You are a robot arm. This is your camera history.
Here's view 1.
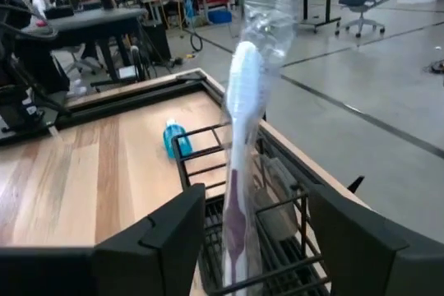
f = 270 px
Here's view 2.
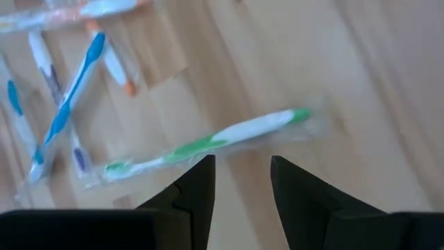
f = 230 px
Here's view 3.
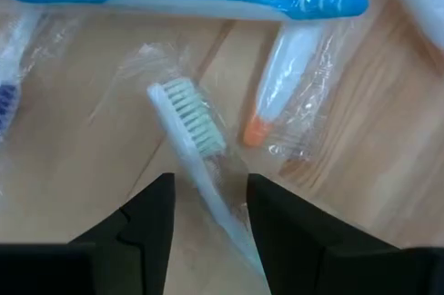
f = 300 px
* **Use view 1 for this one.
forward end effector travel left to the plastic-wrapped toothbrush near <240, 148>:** 15 mm
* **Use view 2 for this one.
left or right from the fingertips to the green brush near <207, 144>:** left
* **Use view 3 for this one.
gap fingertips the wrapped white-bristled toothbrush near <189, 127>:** 23 mm
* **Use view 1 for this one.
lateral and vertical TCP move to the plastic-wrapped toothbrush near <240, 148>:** 7 mm left and 14 mm up
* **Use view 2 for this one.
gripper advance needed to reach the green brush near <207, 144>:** 61 mm
